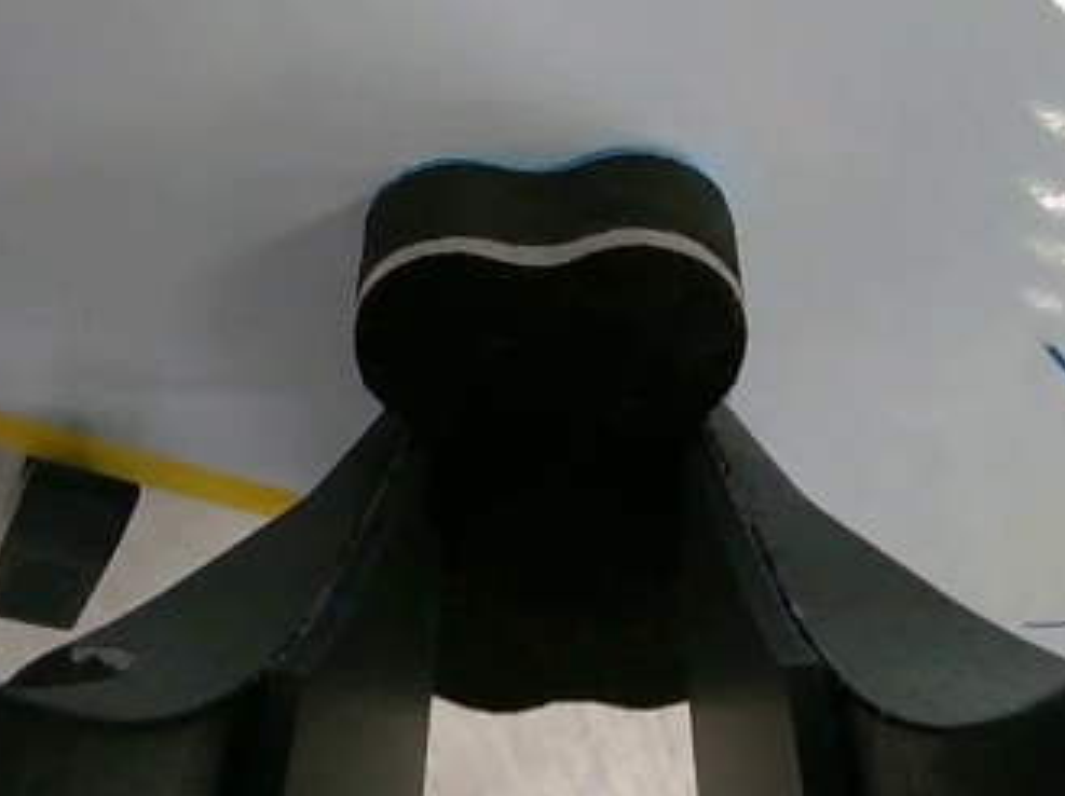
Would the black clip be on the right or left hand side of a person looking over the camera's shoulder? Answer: left
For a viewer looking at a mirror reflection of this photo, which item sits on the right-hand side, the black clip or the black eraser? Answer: the black clip
